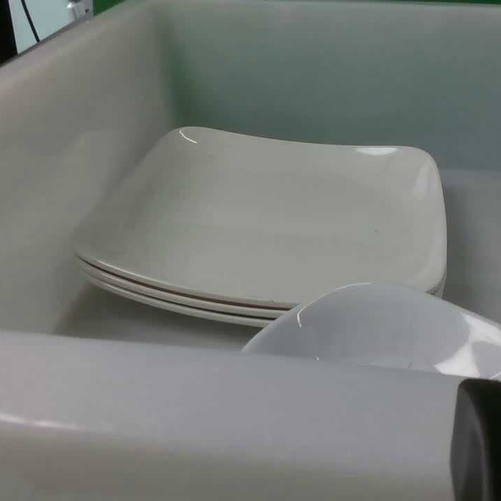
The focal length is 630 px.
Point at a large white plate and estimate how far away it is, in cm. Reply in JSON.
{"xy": [257, 221], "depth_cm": 45.6}
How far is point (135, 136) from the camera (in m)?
0.50
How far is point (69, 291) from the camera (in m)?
0.40
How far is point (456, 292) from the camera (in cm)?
41.7
